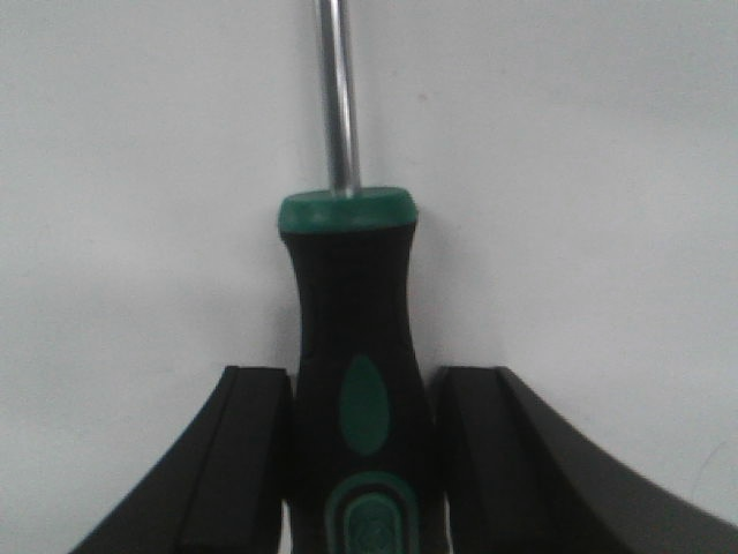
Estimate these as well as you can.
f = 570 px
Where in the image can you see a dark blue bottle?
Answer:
I can't tell, because I don't see any dark blue bottle.
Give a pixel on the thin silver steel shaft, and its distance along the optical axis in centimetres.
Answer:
[340, 115], 11 cm
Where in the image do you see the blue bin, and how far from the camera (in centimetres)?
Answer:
I can't tell, because I don't see any blue bin.
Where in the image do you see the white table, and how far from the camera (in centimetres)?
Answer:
[600, 174], 13 cm
